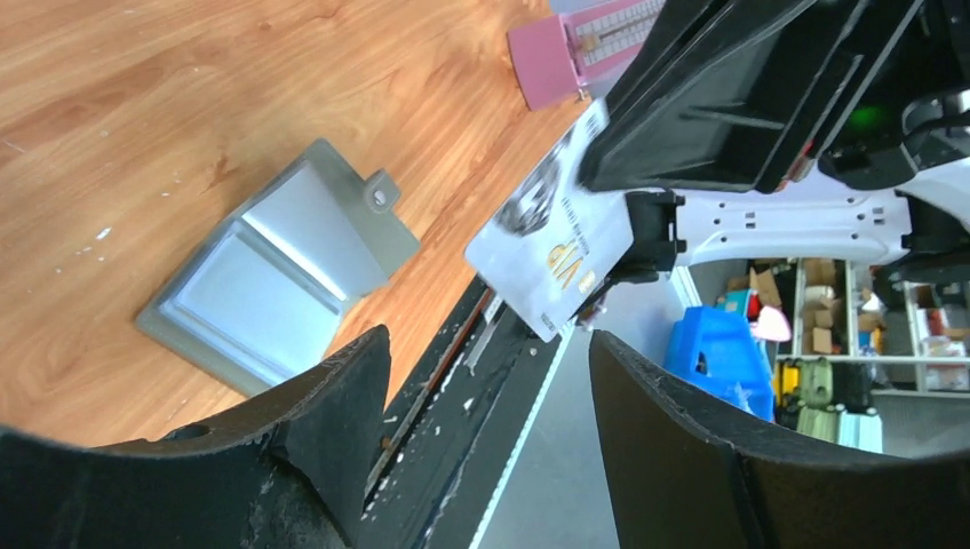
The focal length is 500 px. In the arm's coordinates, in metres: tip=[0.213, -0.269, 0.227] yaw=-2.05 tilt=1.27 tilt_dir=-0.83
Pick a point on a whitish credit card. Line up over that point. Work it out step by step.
Whitish credit card: pixel (543, 252)
Spot straight below the gripper: (220, 358)
Offset right in the image ~ 0.004 m
Offset up in the image ~ 0.023 m
Image right, in the arm's axes = (cos(yaw), sin(yaw)) = (cos(-2.05), sin(-2.05)) = (-0.461, -0.887)
Image up, in the arm's axes = (-sin(yaw), cos(yaw)) = (0.887, -0.461)
Move = offset right * image right + offset up * image up = 0.004 * (-0.461, -0.887) + 0.023 * (0.887, -0.461) = (0.019, -0.014) m
Target = tip + move = (0.213, -0.269) + (0.019, -0.014) = (0.232, -0.283) m
Distance to move = sqrt(0.019**2 + (-0.014)**2) = 0.024 m
Lined up before the move (within 0.02 m)? 0.024 >= 0.02, so no
